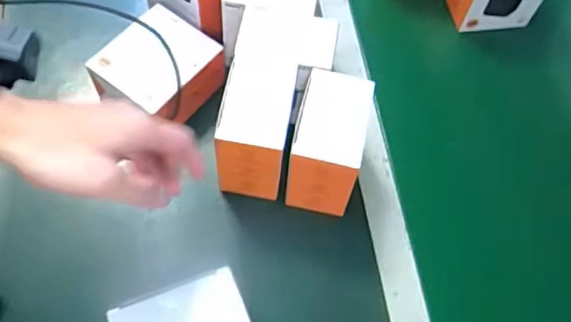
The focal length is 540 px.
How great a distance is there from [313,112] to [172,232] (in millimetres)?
199

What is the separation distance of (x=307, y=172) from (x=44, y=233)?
0.271 m

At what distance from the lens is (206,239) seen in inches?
22.25

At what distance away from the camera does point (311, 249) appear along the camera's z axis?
56.1 cm

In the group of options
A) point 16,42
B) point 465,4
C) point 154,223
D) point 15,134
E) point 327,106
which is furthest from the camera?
point 465,4

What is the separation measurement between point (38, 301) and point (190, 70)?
0.271 metres

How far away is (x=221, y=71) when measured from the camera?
59.9 cm

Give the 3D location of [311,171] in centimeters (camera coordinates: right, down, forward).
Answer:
(2.4, 0.9, 49.1)

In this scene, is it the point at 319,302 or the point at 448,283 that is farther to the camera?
the point at 448,283

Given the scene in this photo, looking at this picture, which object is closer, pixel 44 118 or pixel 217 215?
pixel 44 118

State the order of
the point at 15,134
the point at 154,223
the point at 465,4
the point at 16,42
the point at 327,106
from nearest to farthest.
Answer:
the point at 15,134 < the point at 16,42 < the point at 327,106 < the point at 154,223 < the point at 465,4

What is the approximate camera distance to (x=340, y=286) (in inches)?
21.40

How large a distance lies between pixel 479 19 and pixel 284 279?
0.412 meters

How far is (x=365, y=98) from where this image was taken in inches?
19.85

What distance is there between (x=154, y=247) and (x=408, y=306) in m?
0.264

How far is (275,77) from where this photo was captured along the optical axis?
523 mm

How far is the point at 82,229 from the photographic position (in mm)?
549

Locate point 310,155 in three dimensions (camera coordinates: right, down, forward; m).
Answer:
(0.022, -0.005, 0.476)

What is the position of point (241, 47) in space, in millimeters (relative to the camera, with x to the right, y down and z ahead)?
(-44, -113, 535)

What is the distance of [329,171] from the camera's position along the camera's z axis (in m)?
0.486

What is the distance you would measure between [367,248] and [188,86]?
0.837ft

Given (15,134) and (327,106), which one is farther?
(327,106)

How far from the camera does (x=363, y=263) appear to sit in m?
0.549
